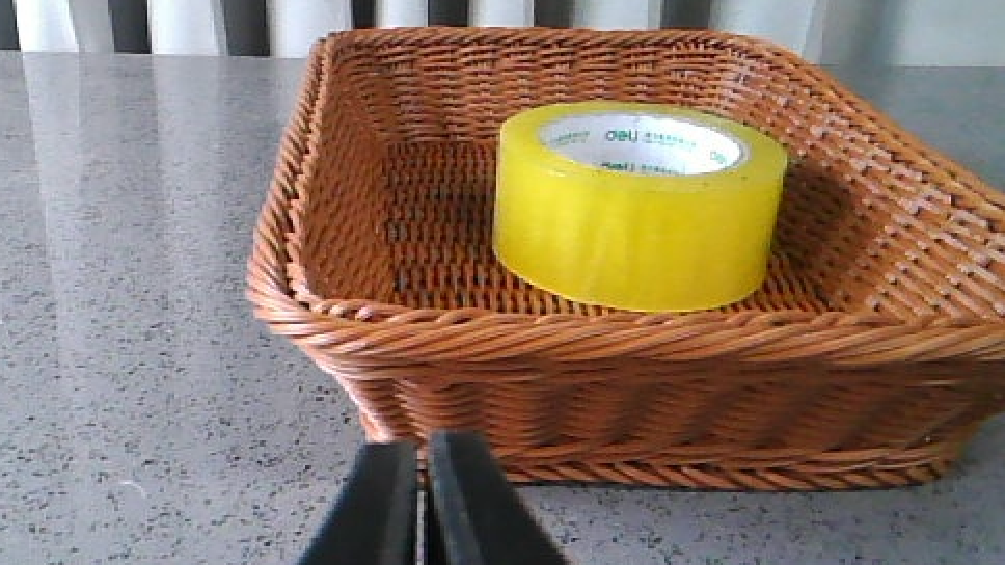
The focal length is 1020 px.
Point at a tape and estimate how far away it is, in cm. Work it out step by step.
Pixel: (632, 204)
Edges: (497, 196), (774, 217)
Size in pixels = sqrt((774 - 497)**2 + (217 - 196)**2) = 278 px
Real size ~ 10.3 cm
Distance from the camera = focal length * real size / size in pixels = 1020 * 10.3 / 278 = 37.8 cm
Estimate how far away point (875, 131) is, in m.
0.410
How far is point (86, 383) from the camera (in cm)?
34.2
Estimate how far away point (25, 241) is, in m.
0.448
